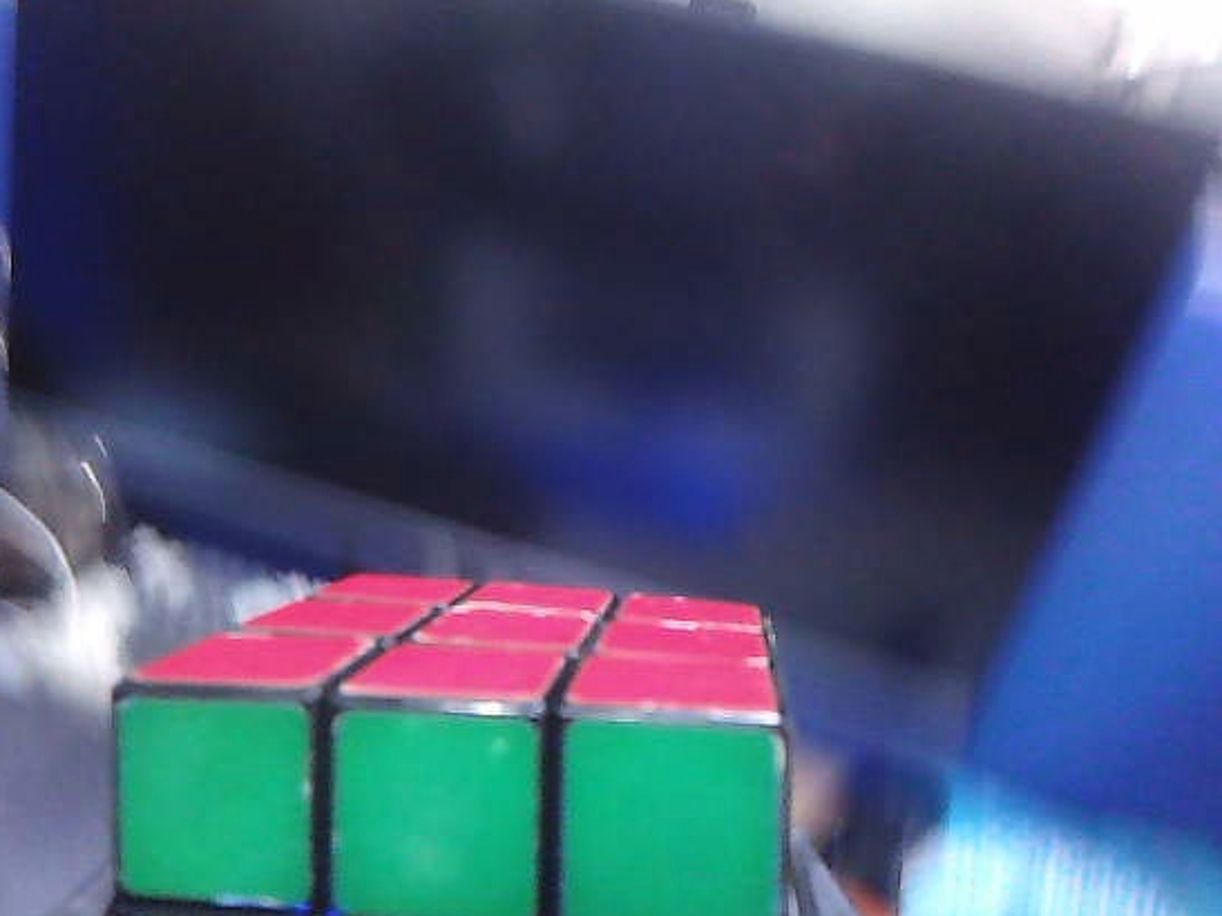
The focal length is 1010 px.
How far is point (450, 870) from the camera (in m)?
0.08
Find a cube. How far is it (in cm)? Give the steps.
Location: (438, 733)
Opposite edges: (333, 775), (540, 792)
Apparent span = √((540 - 333)² + (792 - 775)²) = 208 px
Real span ≈ 1.7 cm
Distance = focal length · real span / apparent span = 1010 · 1.7 / 208 = 8.3 cm
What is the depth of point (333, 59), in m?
0.51
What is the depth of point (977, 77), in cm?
44.4
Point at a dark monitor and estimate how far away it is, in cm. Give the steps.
Location: (691, 302)
Opposite edges: (18, 125), (1101, 408)
Apparent span = √((1101 - 18)² + (408 - 125)²) = 1119 px
Real span ≈ 59.0 cm
Distance = focal length · real span / apparent span = 1010 · 59.0 / 1119 = 53.3 cm
